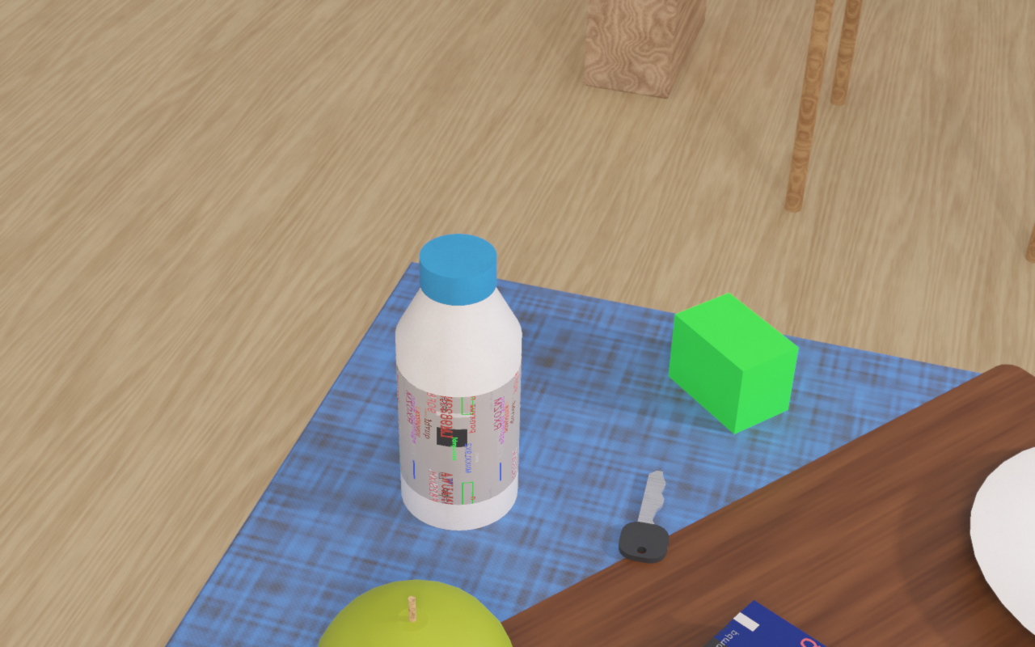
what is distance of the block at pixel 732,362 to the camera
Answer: I'd estimate 0.67 m.
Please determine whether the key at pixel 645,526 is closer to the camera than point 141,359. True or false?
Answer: true
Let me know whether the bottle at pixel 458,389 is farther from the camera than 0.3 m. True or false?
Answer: true
